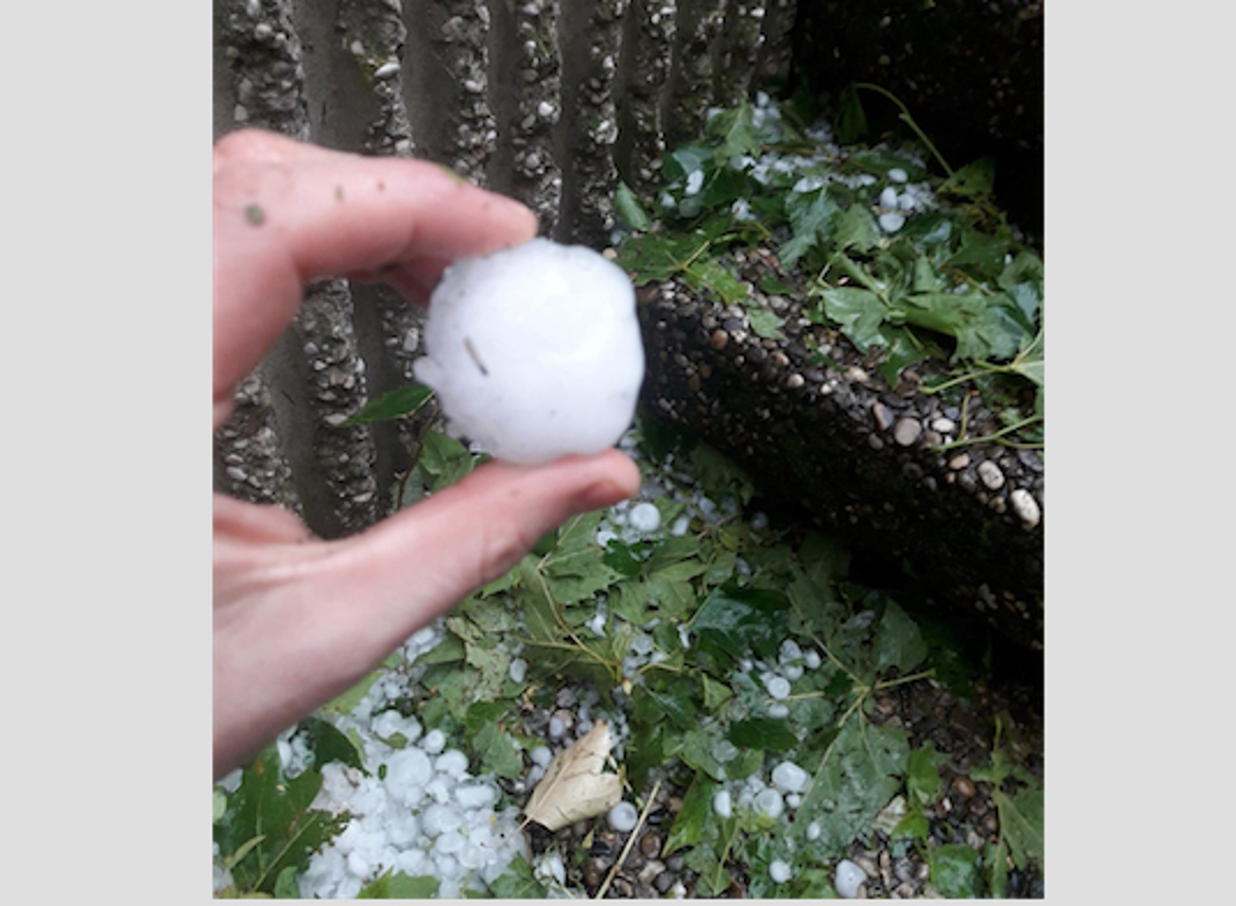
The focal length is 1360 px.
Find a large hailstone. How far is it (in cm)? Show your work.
Location: (534, 352)
Endpoints: (430, 303), (636, 396)
Apparent size = √((636 − 430)² + (396 − 303)²) = 226 px
Real size ≈ 4.3 cm
Depth = focal length × real size / apparent size = 1360 × 4.3 / 226 = 25.9 cm
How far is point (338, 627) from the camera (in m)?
0.232
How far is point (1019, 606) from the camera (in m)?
0.363
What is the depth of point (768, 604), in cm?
38.6
